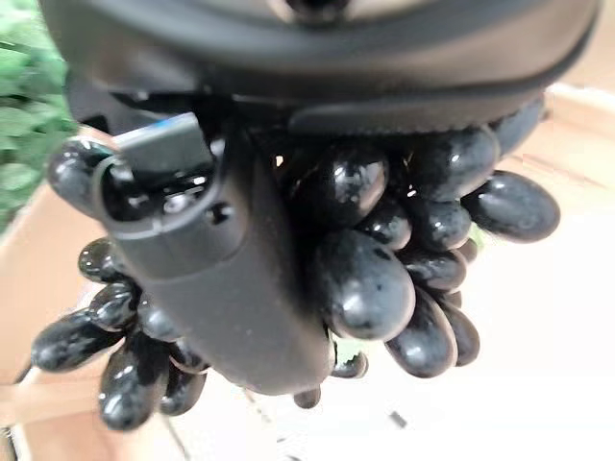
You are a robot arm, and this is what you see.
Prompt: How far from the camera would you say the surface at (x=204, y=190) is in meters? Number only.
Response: 0.052

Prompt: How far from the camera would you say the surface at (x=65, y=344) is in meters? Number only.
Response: 0.094

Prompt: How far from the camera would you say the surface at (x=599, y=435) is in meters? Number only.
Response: 0.132

